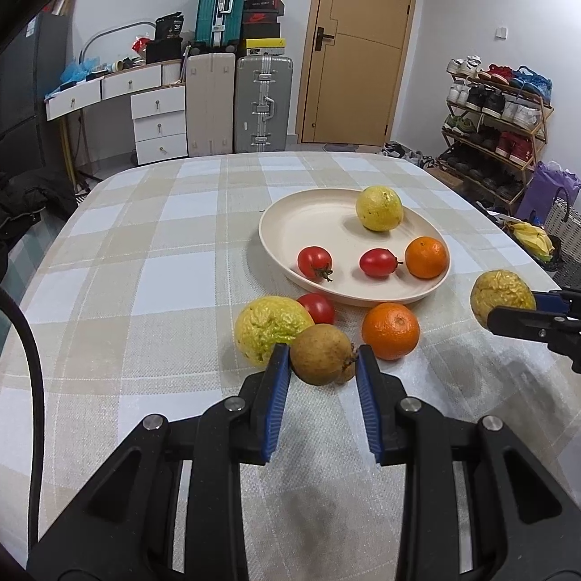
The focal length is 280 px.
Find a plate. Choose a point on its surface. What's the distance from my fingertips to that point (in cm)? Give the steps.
Where the fingertips would meet: at (322, 351), depth ≈ 13.1 cm
Plate: at (280, 223), depth ≈ 33.9 cm
Ahead = object depth - fingertip depth = 33.9 - 13.1 = 20.8 cm
Right of the fingertips ≈ -5.3 cm
Down from the fingertips ≈ -10.6 cm
Distance = √(ahead² + right² + down²) = √(20.8² + (-5.3)² + (-10.6)²) = 23.9 cm
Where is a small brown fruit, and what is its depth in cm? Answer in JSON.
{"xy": [320, 353], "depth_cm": 10.8}
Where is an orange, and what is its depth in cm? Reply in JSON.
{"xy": [391, 330], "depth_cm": 20.4}
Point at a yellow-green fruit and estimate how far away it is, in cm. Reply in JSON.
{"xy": [270, 322], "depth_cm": 17.5}
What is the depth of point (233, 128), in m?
1.713
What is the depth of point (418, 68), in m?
2.024
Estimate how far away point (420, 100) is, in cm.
216.4
